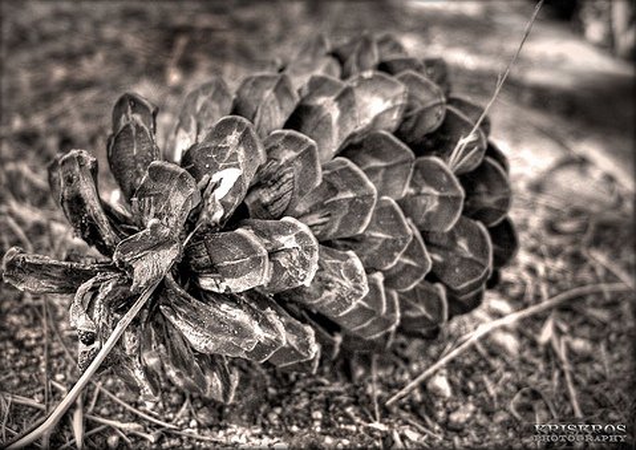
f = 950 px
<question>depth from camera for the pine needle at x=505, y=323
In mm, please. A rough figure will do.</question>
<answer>219 mm from the camera.</answer>
